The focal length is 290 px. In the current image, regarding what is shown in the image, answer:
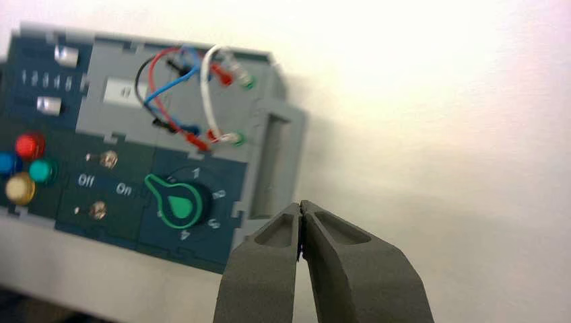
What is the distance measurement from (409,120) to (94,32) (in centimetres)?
46.4

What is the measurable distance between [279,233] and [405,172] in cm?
28.4

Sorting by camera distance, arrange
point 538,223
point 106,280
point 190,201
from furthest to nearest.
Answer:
point 106,280 > point 538,223 > point 190,201

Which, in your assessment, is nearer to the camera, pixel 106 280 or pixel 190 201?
pixel 190 201

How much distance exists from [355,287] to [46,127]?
0.388 meters

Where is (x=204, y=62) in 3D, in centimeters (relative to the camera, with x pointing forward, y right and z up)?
(26.8, -7.5, 9.2)

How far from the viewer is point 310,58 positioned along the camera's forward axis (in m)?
0.368

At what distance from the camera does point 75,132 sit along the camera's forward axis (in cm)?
31.5

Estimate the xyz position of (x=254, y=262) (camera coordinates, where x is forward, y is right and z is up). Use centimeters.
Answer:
(7.7, -0.8, -2.8)

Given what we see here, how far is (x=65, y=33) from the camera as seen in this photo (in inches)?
12.84

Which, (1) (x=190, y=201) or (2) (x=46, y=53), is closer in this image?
(1) (x=190, y=201)

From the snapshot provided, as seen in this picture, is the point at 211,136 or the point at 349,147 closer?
the point at 211,136

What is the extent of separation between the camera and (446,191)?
33.1cm

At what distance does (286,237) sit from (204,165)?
21.1cm

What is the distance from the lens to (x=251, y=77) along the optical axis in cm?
28.7

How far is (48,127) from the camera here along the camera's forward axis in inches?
12.63

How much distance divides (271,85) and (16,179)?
0.990 feet

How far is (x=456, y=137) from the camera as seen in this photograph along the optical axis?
1.092 ft

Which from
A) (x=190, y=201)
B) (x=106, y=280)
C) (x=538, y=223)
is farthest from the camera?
(x=106, y=280)

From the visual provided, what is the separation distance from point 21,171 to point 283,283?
393 millimetres

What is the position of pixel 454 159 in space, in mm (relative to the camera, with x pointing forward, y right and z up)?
(332, 198, 1)

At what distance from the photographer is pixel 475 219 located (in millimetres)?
323

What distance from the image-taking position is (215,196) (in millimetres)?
284
